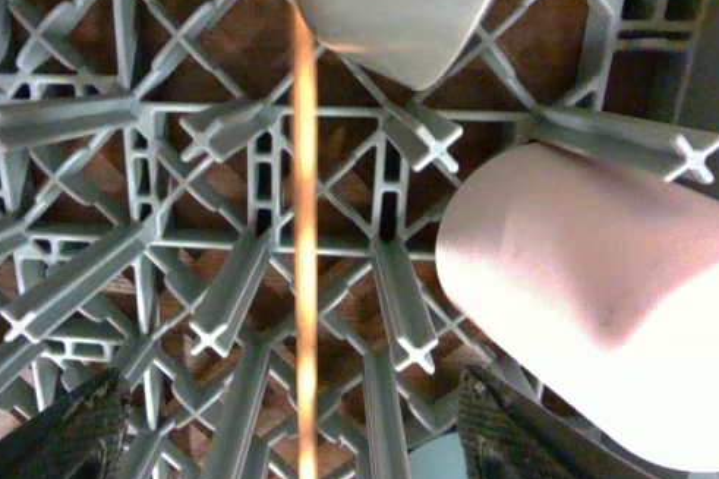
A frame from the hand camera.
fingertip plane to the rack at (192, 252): 11.0 centimetres
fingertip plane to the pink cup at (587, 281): 2.0 centimetres
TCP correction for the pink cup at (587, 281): Right: 6.7 centimetres, up: 1.3 centimetres
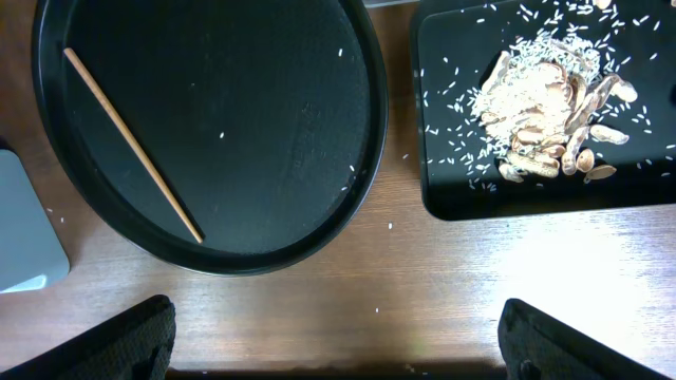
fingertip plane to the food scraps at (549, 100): 22.9 centimetres
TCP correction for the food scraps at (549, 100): Right: 18.4 centimetres, up: 1.9 centimetres
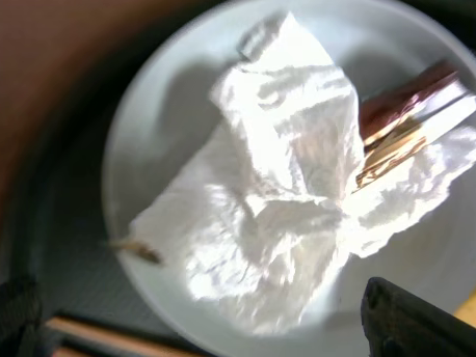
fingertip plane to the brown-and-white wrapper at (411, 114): 8.5 centimetres
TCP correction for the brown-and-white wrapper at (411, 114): Right: 10.0 centimetres, up: 2.9 centimetres
